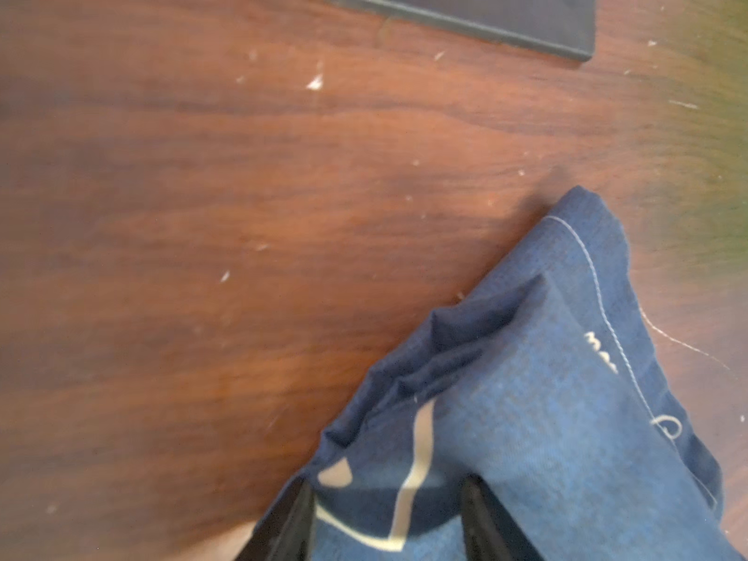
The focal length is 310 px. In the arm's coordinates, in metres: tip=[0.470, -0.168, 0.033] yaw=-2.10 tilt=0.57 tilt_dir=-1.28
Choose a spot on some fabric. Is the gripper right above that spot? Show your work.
Fabric: pixel (447, 423)
Spot straight below the gripper: (383, 469)
Gap right in the image: about 0.008 m
Gap up in the image: about 0.020 m
Image right, in the arm's axes = (cos(yaw), sin(yaw)) = (cos(-2.10), sin(-2.10)) = (-0.505, -0.863)
Image up, in the arm's axes = (-sin(yaw), cos(yaw)) = (0.863, -0.505)
Move = gap right * image right + gap up * image up = 0.008 * (-0.505, -0.863) + 0.020 * (0.863, -0.505) = (0.013, -0.017) m
New position = tip + move = (0.470, -0.168) + (0.013, -0.017) = (0.483, -0.185) m
Distance to move = sqrt(0.013^2 + (-0.017)^2) = 0.021 m
Lined up (within 0.02 m)? 0.021 >= 0.02, so no
